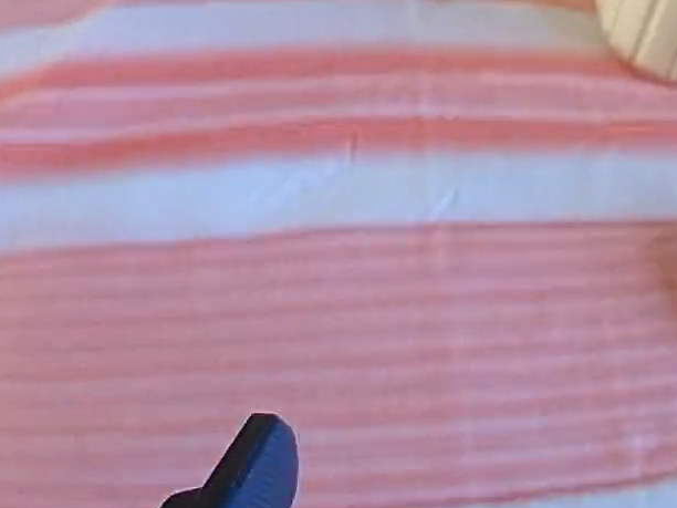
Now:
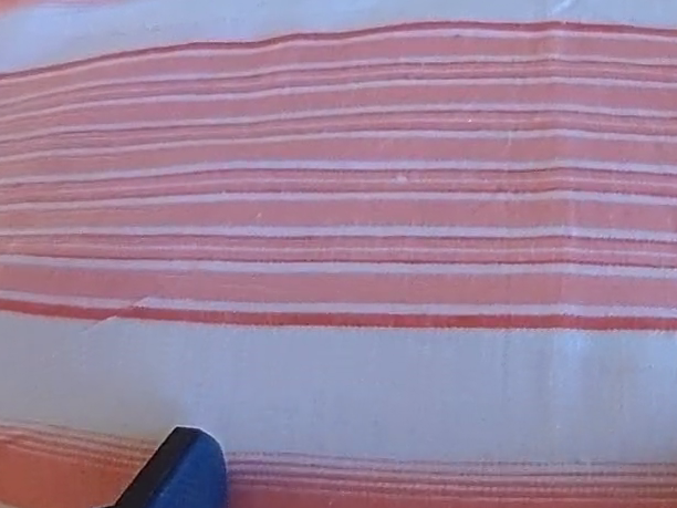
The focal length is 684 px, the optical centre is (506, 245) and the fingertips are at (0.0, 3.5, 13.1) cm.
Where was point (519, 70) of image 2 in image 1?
[410, 275]
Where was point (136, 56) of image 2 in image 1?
[70, 256]
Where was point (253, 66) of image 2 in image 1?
[182, 274]
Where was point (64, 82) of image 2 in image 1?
[4, 278]
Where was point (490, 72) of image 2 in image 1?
[386, 279]
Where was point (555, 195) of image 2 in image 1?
[451, 396]
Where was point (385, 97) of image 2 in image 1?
[302, 307]
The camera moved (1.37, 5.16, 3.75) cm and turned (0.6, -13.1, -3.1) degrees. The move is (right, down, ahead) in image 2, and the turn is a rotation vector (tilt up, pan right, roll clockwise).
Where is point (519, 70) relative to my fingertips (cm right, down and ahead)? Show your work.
Match in image 1: (410, 275)
Lens distortion: small
Corrected for the turn = (410, 275) rotated by (-0.6, 13.1, 3.1) degrees = (565, 281)
Disparity in y = 281 − 70 = 211 px
Pixels from centre = 281 − 245 = 36 px
Depth = (focal length × move down − pixels from centre × move ahead) / disparity = (684 × 5.16 − 36 × 3.75) / 211 = (3529.44 − 135) / 211 = 3394.44 / 211 = 16.1 cm
Right of the camera = (x − centre x) × depth / focal length = (519 − 506) × 16.1 / 684 = 0.3 cm
Down from the camera = (y − centre y) × depth / focal length = (70 − 245) × 16.1 / 684 = -4.1 cm
From the fingertips = (right, down, depth) − fingertips = (0.3, -4.1, 16.1) − (0.0, 3.5, 13.1) = (0.3, -7.6, 3.0) cm
Between the fingers? no
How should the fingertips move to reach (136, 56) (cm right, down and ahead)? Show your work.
Match in image 1: (70, 256)
Lens distortion: too large to triangulate
Estimated depth ≈ 16.4 cm
Right of the camera ≈ -10.2 cm
Down from the camera ≈ -5.2 cm
From the fingertips = (right, down, depth) − fingertips = (-10.2, -5.2, 16.4) − (0.0, 3.5, 13.1) = (-10.2, -8.7, 3.3) cm
Between the fingers? no
